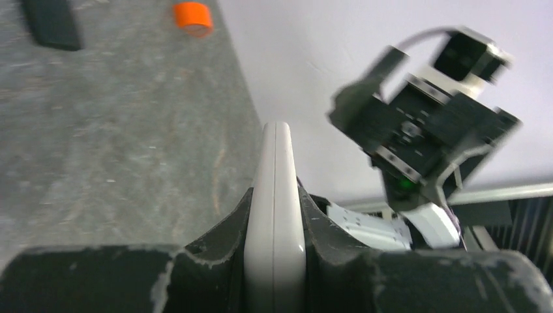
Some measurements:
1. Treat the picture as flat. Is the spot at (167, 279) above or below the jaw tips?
below
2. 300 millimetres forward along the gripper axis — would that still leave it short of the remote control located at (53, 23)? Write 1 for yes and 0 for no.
0
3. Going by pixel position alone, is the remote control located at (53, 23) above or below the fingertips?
above
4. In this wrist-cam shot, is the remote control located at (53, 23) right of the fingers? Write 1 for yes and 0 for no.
0
